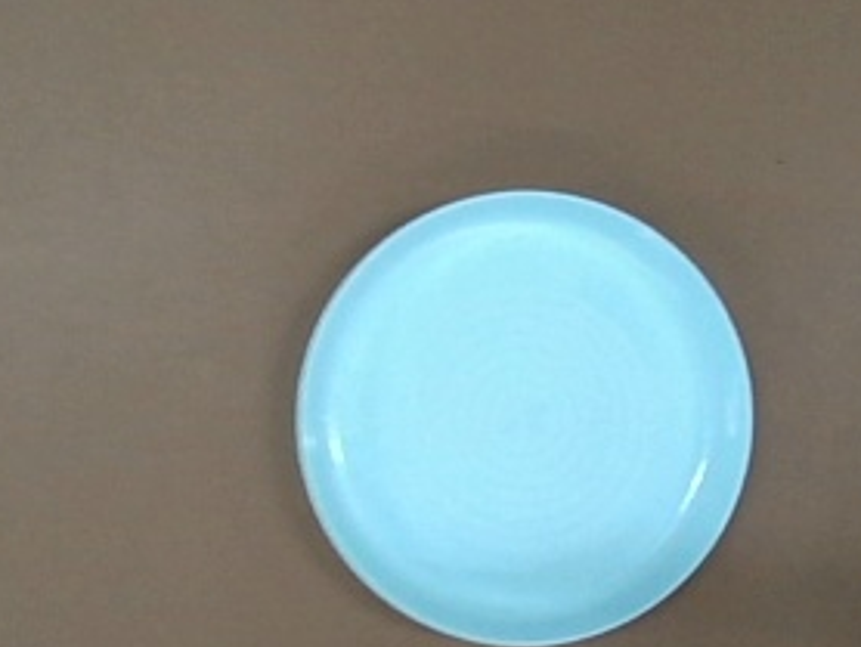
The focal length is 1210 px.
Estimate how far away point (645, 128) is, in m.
0.507
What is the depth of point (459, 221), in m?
0.491
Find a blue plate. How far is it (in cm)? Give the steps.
Position in the image: (528, 379)
Opposite edges: (298, 419), (751, 419)
Size in the image = 751 − 298 = 453 px
True size ≈ 18.6 cm
Depth = focal length × true size ÷ size in the image = 1210 × 18.6 ÷ 453 = 49.7 cm
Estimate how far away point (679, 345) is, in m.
0.504
